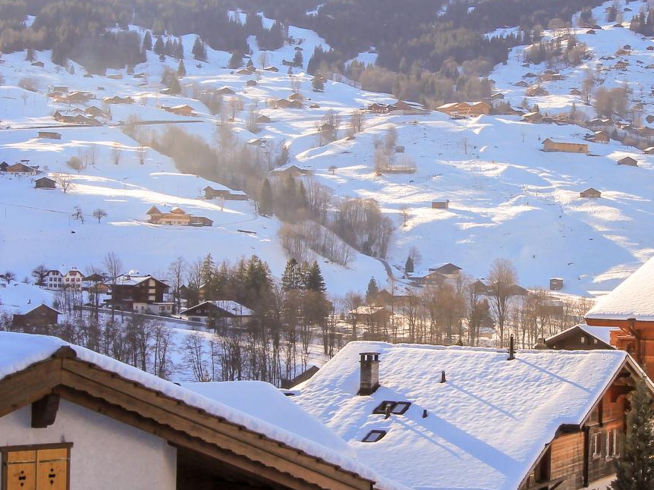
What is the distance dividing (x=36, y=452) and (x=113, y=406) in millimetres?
534

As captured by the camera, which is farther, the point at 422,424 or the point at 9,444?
the point at 422,424

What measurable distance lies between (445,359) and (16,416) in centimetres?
3234

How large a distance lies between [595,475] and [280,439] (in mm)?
31138

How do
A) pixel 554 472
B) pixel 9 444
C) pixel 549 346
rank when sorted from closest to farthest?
pixel 9 444 → pixel 554 472 → pixel 549 346

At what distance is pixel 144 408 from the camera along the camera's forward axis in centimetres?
766

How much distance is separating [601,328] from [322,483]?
44.8m

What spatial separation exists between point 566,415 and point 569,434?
98cm

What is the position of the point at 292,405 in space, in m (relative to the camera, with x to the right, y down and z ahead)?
(-0.33, 1.58, 11.57)

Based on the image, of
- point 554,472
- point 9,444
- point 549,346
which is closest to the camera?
point 9,444

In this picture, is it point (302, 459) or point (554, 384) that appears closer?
point (302, 459)

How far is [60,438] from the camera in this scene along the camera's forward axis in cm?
765

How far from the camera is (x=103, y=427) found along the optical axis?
7841 mm

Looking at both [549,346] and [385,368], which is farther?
[549,346]

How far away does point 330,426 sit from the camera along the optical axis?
37.3 metres

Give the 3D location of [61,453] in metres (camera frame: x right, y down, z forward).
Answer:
(-1.67, 1.32, 7.64)

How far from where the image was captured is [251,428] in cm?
805

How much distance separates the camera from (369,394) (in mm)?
37952

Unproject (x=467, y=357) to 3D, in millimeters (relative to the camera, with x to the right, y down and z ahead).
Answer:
(4784, 3837, 39270)

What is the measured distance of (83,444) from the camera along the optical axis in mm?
7735

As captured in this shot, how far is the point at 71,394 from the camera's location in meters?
7.46

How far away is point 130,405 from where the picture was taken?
7.61 metres

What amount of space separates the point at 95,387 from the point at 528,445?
2710 cm
